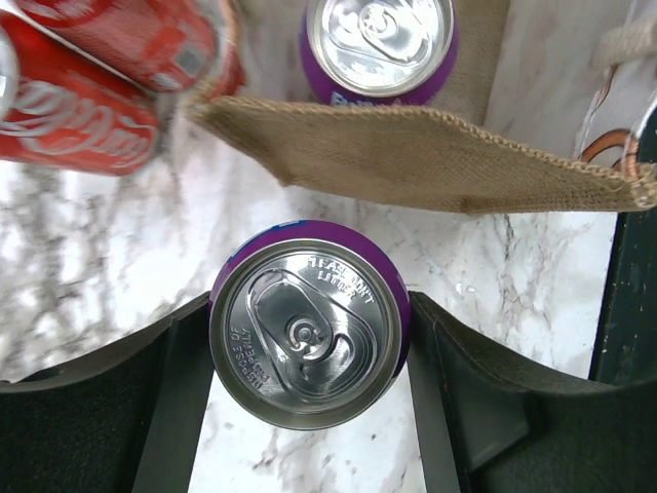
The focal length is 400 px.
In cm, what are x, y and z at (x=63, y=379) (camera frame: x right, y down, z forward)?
(-4.9, 2.3, 7.2)

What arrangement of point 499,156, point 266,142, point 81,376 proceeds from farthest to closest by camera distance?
1. point 266,142
2. point 499,156
3. point 81,376

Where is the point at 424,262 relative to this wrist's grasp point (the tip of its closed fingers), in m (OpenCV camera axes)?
(0.069, -0.011, 0.121)

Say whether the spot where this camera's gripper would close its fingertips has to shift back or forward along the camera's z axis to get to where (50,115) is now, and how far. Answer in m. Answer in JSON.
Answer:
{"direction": "forward", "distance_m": 0.029}

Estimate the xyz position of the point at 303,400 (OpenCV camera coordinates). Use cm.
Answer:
(-0.8, 4.1, 11.3)

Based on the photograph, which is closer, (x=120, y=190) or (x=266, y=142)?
(x=266, y=142)

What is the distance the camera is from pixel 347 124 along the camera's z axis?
0.401ft

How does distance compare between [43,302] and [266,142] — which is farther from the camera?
[43,302]

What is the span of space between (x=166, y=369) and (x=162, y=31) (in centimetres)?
18.4

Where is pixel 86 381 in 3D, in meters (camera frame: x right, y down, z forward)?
(-0.044, 0.023, 0.071)

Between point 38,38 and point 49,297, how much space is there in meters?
0.190

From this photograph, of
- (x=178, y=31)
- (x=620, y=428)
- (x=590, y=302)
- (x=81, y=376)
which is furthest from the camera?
(x=590, y=302)

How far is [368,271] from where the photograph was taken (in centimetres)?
11.3

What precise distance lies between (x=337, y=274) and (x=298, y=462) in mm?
230

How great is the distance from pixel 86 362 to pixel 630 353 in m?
0.313

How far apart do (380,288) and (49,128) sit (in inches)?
6.70

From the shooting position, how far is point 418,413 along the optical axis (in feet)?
0.409

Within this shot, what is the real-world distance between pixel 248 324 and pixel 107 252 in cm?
22.0

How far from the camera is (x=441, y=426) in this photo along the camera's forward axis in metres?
0.099

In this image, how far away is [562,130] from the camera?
0.150 meters

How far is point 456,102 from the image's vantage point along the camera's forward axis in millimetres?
257

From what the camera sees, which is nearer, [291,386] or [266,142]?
[291,386]

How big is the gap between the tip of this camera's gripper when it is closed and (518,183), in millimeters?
91

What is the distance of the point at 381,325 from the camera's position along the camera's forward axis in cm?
11.3

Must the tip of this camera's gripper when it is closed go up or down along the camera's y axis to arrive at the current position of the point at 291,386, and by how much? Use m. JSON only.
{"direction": "down", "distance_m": 0.019}

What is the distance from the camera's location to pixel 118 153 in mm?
236

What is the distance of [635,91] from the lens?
0.381 feet
